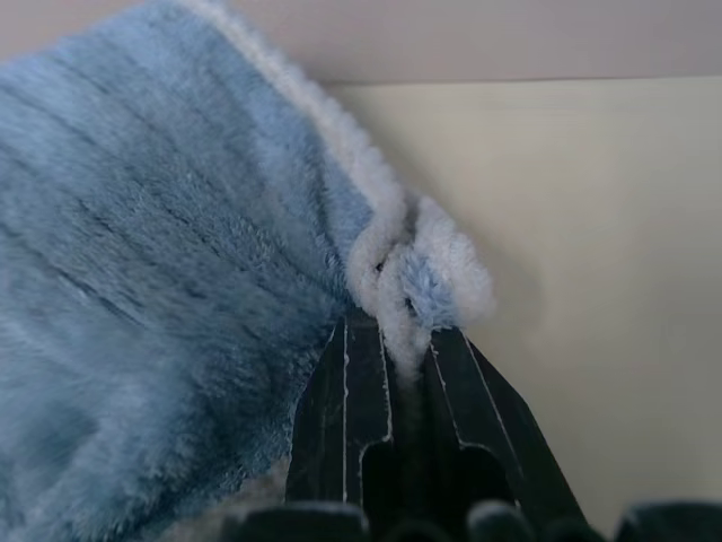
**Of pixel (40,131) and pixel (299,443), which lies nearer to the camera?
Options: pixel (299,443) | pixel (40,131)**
pixel (299,443)

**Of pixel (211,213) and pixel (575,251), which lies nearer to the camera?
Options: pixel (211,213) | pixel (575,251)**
pixel (211,213)

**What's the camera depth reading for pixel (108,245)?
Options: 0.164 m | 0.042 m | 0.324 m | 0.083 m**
0.083 m

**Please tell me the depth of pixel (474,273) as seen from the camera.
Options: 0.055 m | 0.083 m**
0.083 m

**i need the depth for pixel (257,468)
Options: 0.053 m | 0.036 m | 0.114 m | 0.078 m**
0.078 m

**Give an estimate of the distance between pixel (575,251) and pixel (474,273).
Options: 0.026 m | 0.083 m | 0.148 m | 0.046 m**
0.046 m

